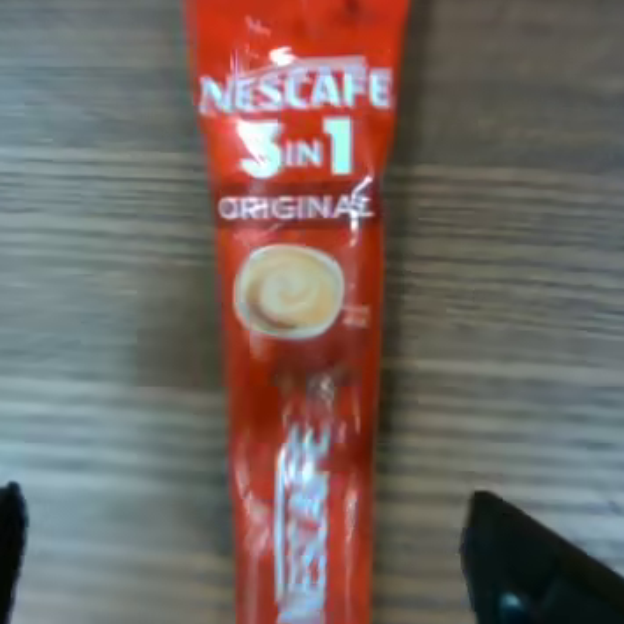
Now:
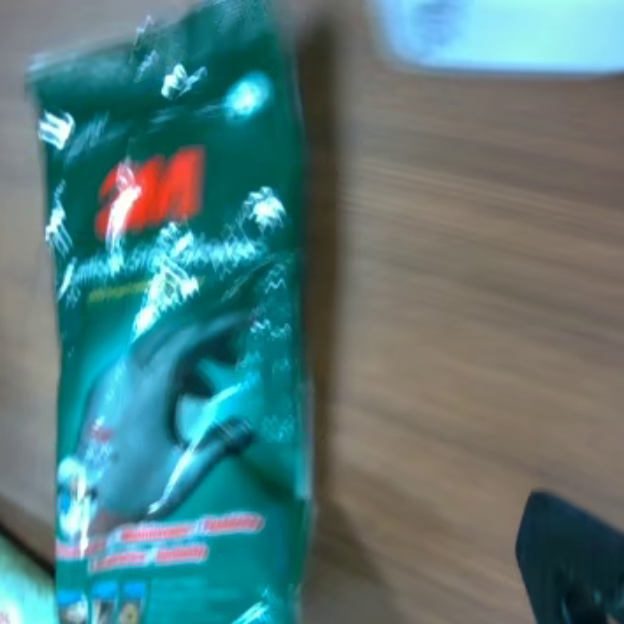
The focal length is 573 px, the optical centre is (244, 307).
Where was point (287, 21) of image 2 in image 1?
out of view
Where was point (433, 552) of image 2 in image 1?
out of view
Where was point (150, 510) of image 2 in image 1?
out of view
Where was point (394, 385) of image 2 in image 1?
out of view
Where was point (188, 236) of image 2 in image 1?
out of view
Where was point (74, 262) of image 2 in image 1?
out of view
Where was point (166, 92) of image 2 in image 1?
out of view
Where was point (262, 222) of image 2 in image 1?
out of view
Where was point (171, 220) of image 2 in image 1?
out of view
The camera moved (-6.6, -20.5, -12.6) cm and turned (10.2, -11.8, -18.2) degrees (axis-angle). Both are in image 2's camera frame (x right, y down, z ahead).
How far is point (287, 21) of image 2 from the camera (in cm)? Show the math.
In image 1: out of view, so can't triangulate
Depth ≈ 24.8 cm
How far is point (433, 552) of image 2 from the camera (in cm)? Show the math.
In image 1: out of view, so can't triangulate
Depth ≈ 23.0 cm
